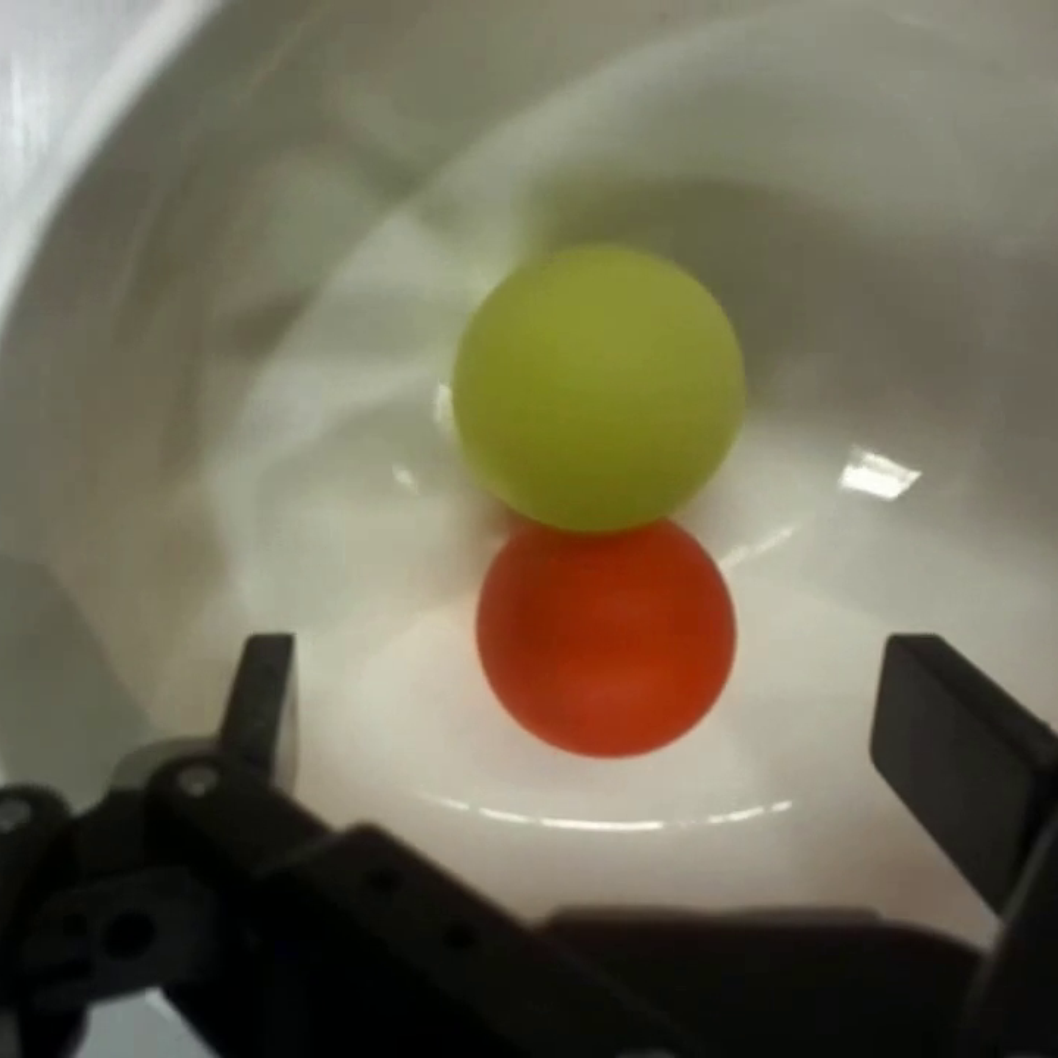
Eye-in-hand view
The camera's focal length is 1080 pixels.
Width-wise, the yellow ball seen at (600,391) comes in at 0.035 m.
